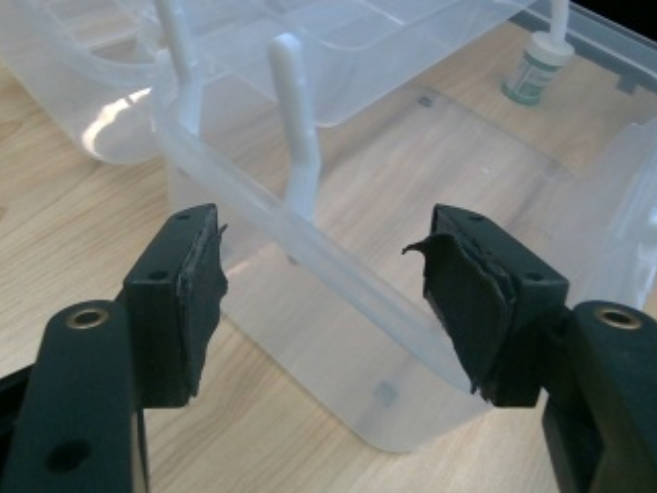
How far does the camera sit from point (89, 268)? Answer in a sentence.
Its depth is about 231 mm.
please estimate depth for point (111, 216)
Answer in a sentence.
The camera is 255 mm from point (111, 216).
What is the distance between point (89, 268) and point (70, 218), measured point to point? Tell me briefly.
38 mm or so.
